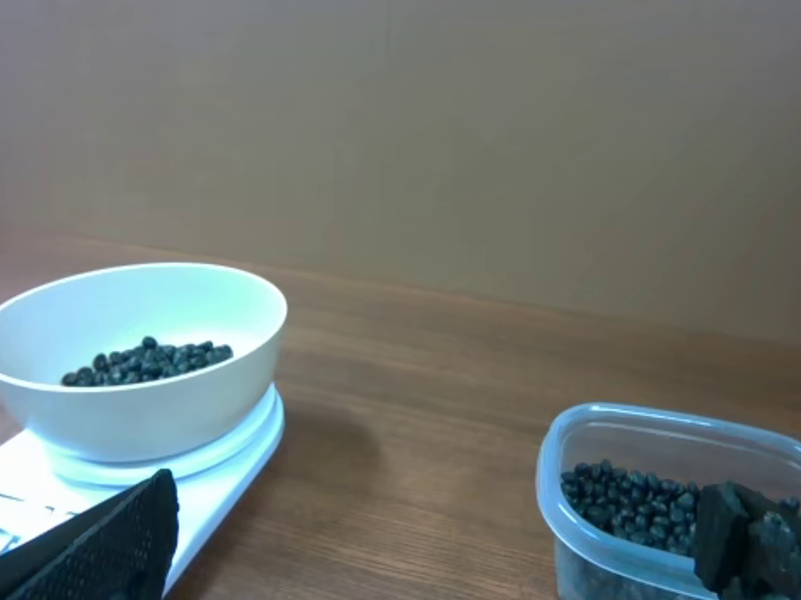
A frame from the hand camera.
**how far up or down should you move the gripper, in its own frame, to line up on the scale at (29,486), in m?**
down 0.148

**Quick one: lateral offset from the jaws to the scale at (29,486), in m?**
left 0.234

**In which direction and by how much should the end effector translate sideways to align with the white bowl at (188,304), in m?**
left 0.193

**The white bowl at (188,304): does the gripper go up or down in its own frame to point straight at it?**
down

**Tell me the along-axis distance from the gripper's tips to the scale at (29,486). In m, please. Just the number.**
0.163

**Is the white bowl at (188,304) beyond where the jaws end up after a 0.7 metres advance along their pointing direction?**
no

